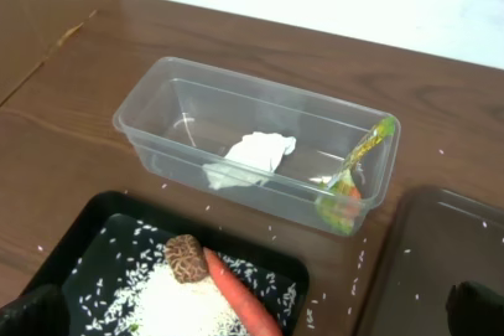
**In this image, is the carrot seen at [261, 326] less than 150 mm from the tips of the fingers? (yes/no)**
no

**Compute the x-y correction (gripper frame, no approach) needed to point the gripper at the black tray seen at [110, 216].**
Shift 185 mm left and 206 mm down.

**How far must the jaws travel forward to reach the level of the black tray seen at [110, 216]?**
Around 343 mm forward.

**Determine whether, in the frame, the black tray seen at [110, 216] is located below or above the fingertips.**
In the frame, the black tray seen at [110, 216] is above the fingertips.

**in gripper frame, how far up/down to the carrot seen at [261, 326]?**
Move the gripper 247 mm down.

